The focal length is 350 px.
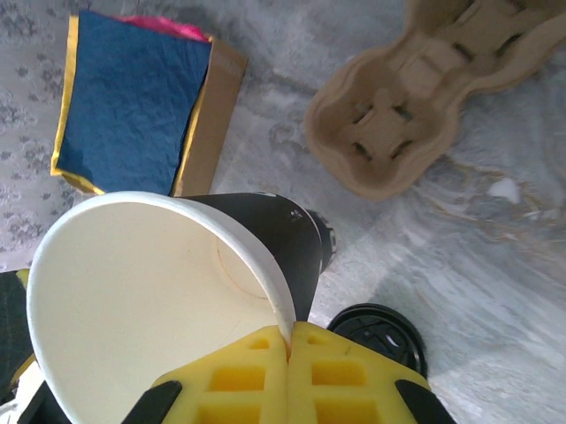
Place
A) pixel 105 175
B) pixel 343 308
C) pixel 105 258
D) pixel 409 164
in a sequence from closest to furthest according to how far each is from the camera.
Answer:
pixel 105 258
pixel 409 164
pixel 343 308
pixel 105 175

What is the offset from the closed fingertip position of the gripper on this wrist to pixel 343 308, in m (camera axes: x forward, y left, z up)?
(0.242, -0.057, -0.058)

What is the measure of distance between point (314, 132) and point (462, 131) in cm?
12.5

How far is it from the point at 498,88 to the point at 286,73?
20.1cm

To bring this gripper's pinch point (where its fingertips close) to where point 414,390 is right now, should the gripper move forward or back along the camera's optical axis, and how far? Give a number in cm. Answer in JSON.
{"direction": "back", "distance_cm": 3.4}

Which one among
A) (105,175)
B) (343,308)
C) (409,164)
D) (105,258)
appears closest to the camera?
(105,258)

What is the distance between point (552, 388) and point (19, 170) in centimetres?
66.3

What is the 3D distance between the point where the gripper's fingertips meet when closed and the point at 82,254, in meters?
0.073

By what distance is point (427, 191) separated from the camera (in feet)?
0.987

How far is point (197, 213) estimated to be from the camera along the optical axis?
0.277 feet

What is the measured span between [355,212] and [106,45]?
1.154 feet

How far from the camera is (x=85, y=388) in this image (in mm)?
116

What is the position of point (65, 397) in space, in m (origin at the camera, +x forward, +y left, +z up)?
(0.110, 0.070, -0.060)

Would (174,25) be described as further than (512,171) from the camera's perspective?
Yes

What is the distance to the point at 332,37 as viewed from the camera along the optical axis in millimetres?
340

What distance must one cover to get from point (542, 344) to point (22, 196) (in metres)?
0.653

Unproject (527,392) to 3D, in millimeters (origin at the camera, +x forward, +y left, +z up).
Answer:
(268, -191, -141)

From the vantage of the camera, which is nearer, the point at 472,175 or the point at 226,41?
the point at 472,175

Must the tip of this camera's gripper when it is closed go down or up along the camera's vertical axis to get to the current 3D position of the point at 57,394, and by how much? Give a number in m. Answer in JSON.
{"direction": "down", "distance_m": 0.023}

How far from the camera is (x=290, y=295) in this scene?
0.093 m

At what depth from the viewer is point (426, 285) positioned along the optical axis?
301mm

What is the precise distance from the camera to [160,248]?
14.4 cm

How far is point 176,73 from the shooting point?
36.5 centimetres

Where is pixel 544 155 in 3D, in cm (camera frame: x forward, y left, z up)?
(26.3, -20.0, 4.4)

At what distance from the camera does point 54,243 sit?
0.327 ft

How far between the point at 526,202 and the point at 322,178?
0.172 m

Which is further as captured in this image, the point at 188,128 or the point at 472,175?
the point at 188,128
